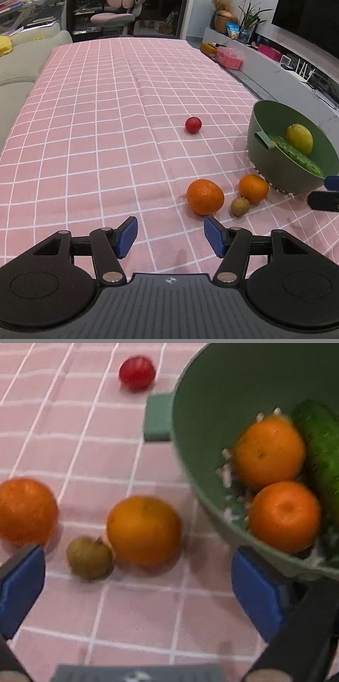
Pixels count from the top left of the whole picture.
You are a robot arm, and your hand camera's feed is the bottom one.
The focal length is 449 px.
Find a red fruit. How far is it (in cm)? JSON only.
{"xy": [137, 371], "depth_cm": 36.6}
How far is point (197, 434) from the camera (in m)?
0.27
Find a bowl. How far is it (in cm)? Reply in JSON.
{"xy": [324, 351], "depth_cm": 29.5}
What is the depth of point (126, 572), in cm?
26.8
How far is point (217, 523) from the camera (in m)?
0.20
